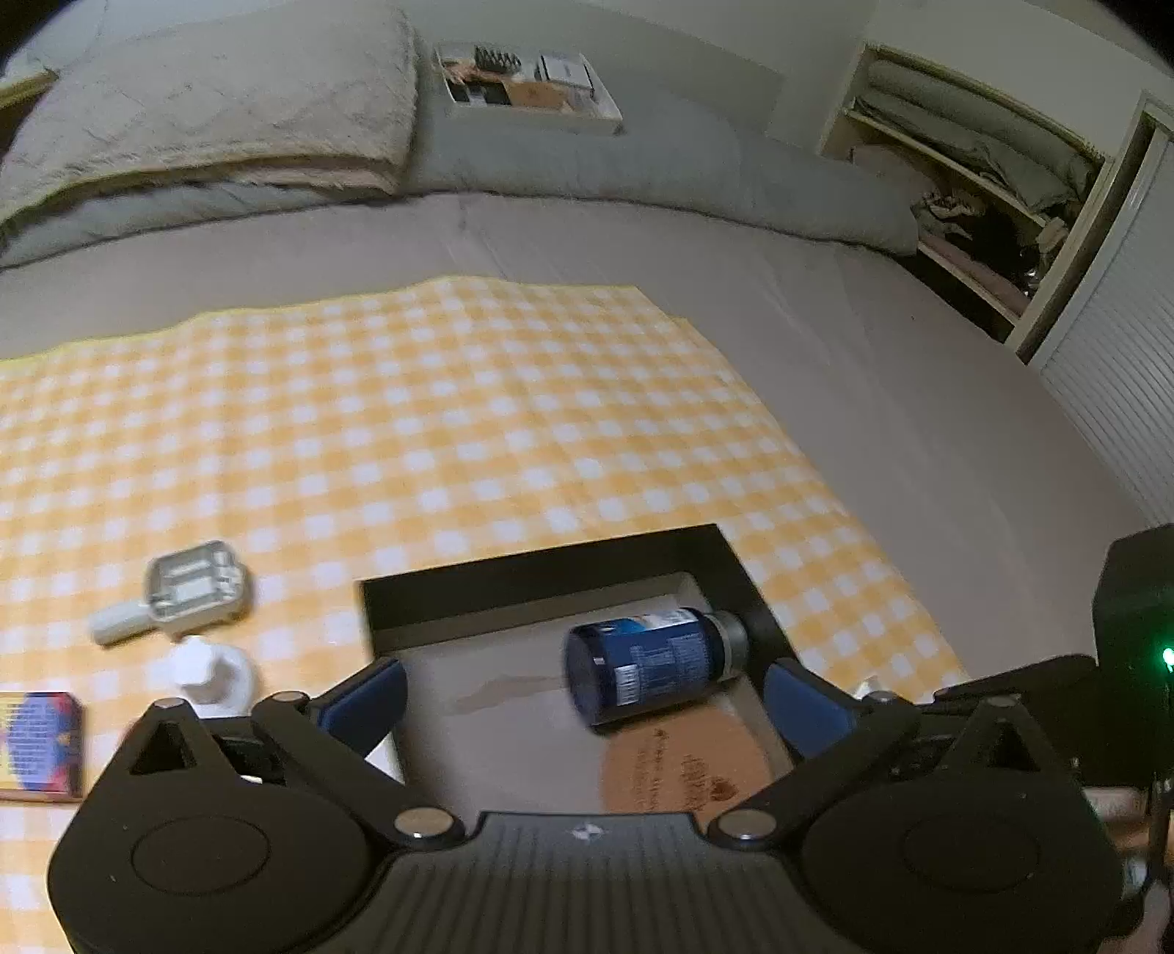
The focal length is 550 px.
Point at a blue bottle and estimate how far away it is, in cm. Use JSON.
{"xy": [658, 660], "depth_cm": 28.2}
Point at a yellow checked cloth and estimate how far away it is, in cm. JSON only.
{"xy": [446, 419], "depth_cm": 43.7}
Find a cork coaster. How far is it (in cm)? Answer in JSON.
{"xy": [695, 759], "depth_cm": 29.3}
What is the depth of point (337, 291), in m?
0.54
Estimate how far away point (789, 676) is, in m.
0.12
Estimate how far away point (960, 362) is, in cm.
89.5
